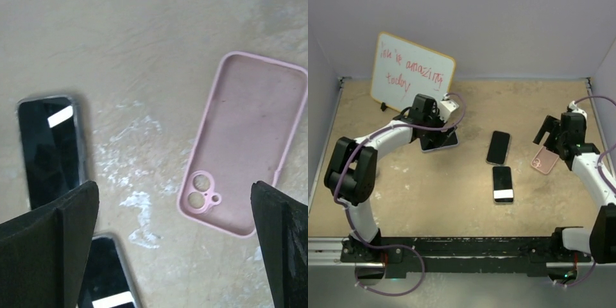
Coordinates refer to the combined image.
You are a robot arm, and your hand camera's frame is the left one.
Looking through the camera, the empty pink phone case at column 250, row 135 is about 23.6 cm away.
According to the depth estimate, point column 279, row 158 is 23.0 cm from the camera.
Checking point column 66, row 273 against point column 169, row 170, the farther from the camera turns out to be point column 169, row 170.
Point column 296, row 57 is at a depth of 21.9 cm.
